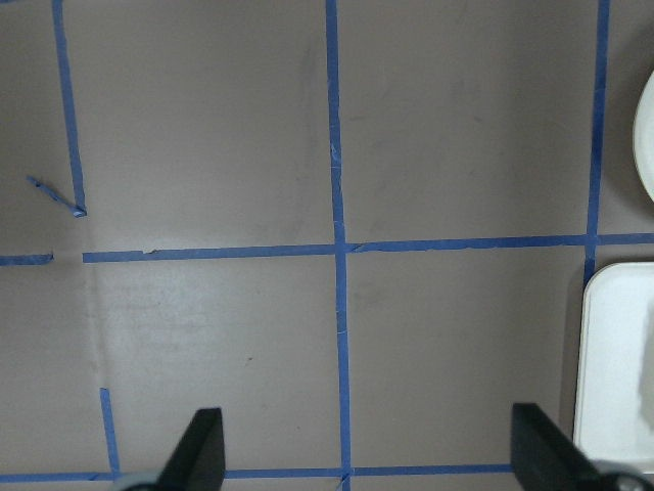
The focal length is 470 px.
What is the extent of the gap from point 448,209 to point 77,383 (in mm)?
415

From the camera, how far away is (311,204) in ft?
1.471

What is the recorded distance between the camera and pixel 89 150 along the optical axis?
44.3cm

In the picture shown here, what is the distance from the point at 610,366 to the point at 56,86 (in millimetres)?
596

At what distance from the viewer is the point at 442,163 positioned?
1.439ft

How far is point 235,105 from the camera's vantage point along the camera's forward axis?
43.3 cm

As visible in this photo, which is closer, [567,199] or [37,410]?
[567,199]

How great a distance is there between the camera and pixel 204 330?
0.474 metres

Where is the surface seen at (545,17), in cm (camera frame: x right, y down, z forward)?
(18.6, -19.7, 41.3)

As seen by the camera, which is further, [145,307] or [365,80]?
[145,307]

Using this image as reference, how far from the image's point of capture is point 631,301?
0.458 meters

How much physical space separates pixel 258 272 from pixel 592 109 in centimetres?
34.4

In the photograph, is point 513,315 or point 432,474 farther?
point 432,474

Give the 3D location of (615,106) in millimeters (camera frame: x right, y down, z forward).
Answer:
(256, -123, 426)

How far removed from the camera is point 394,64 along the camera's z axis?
1.389 ft

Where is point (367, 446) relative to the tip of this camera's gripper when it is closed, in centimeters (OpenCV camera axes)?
(2.5, 15.3, 33.3)

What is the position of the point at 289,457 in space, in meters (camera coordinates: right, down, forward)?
(-0.046, 0.227, 0.497)

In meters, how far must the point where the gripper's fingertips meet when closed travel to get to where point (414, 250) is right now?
0.307

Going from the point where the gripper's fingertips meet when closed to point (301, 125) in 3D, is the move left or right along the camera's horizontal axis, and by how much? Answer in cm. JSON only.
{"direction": "left", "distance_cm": 4.0}

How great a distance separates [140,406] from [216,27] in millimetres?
381

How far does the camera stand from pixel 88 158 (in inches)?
17.49

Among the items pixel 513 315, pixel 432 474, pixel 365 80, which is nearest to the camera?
pixel 365 80

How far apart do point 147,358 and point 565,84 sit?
18.84 inches

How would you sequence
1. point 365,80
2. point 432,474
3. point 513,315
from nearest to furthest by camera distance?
point 365,80, point 513,315, point 432,474

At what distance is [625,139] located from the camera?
43.2 cm

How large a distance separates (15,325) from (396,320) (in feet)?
1.264

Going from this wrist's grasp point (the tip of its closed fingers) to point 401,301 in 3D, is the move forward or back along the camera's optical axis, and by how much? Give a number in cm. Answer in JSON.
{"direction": "forward", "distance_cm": 30.4}
